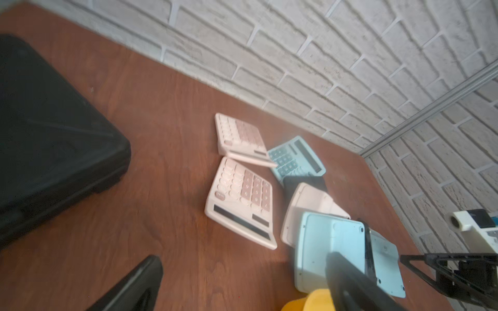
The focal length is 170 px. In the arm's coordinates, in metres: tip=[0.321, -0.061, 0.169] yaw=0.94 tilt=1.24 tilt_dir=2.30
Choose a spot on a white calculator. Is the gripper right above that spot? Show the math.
White calculator: at (239, 203)
Where the gripper would land: (172, 291)
Error right in the picture ≈ 0.071 m
Error up in the picture ≈ 0.111 m
Picture right, in the arm's axes = (cos(yaw), sin(yaw)) = (cos(0.94), sin(0.94)) = (0.590, 0.808)
Picture up, in the arm's axes = (-sin(yaw), cos(yaw)) = (-0.808, 0.590)
Move = error right * picture right + error up * picture up = 0.071 * (0.590, 0.808) + 0.111 * (-0.808, 0.590) = (-0.048, 0.123) m
New position = tip + move = (0.321, -0.061) + (-0.048, 0.123) = (0.273, 0.062) m
Distance to move = sqrt((-0.048)^2 + 0.123^2) = 0.132 m
Lined up (within 0.02 m)? 0.132 >= 0.02, so no
